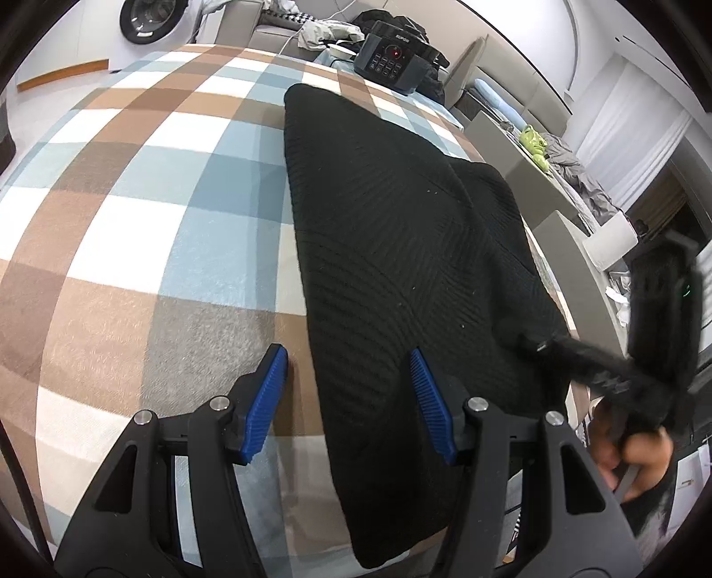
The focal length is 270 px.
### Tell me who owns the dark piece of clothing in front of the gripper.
Can't tell from the photo.

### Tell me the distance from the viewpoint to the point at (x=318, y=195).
16.2 centimeters

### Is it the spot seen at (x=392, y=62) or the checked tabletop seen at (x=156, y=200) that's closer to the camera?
the checked tabletop

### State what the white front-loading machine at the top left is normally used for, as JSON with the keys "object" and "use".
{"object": "washing machine", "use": "washing clothes"}

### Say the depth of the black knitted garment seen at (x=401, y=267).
16.1 centimeters

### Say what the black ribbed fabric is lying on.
The black ribbed fabric is lying on a table surface with a checked pattern.

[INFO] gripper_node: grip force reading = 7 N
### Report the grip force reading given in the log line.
The grip force reading is 7 N.

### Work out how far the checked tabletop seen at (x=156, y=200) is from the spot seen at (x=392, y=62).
101.0 centimeters

